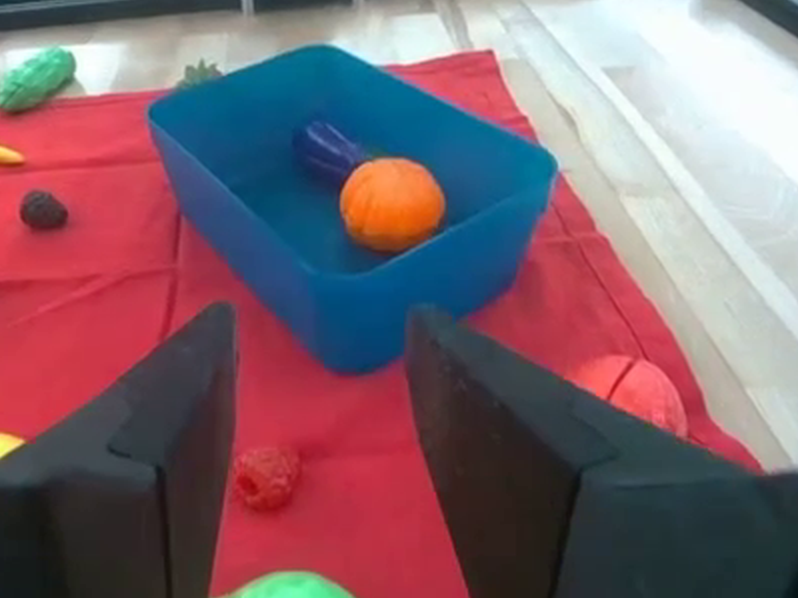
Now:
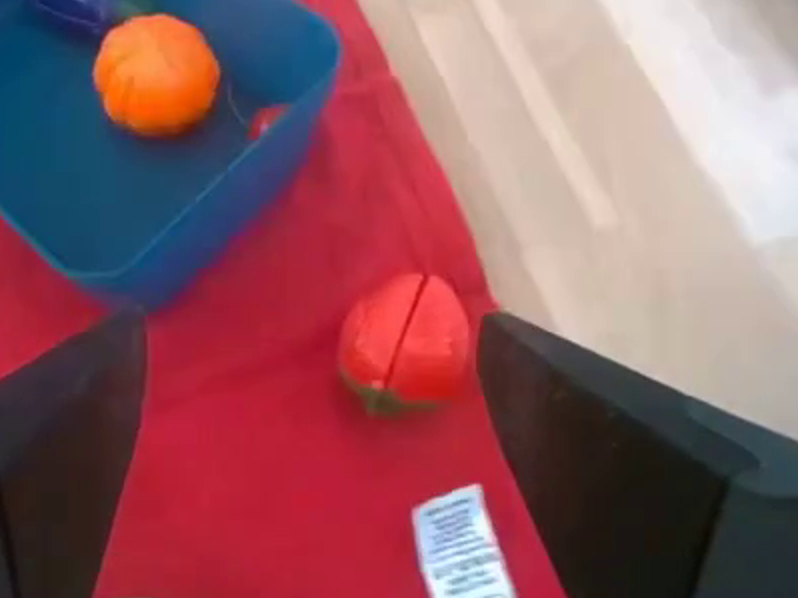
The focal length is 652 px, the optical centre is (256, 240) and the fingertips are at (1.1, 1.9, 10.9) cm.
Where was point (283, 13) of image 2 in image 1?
[504, 150]
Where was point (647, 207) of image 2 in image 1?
out of view
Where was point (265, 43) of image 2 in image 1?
[484, 173]
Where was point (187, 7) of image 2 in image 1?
[421, 157]
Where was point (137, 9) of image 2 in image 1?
[381, 156]
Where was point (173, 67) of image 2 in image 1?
[407, 188]
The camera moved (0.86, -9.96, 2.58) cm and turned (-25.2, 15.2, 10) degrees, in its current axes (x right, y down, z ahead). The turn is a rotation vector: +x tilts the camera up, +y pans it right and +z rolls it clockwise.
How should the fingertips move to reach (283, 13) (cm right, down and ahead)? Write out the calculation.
Same point in image 1: (504, 150)
Lens distortion: small
With the camera's turn undone = (504, 150) rotated by (25.2, -15.2, -10) degrees = (297, -201)
Shift in y = -201 - 13 = -214 px
Pixels from centre = -201 - 240 = -441 px
Depth = (focal length * move down - pixels from centre * move ahead) / shift = (652 * (-9.96) - (-441) * 2.58) / (-214) = (-6493.92 - (-1137.78)) / (-214) = -5356.14 / (-214) = 25.0 cm
Right of the camera = (x - centre x) * depth / focal length = (283 - 256) * 25.0 / 652 = 1.0 cm
Down from the camera = (y - centre y) * depth / focal length = (13 - 240) * 25.0 / 652 = -8.7 cm
Offset = (right, down, depth) - fingertips = (1.0, -8.7, 25.0) - (1.1, 1.9, 10.9) = (-0.1, -10.6, 14.1) cm
Is that point where the fingertips would close? no
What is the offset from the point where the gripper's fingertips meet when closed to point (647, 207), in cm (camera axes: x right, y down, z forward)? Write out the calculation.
Same point in image 1: out of view, so can't triangulate
Estimated depth: about 27.9 cm
Right of the camera: about 16.9 cm
Down from the camera: about -1.5 cm
Offset = (right, down, depth) - fingertips = (16.9, -1.5, 27.9) - (1.1, 1.9, 10.9) = (15.8, -3.4, 17.0) cm
Is that point where the fingertips would close? no
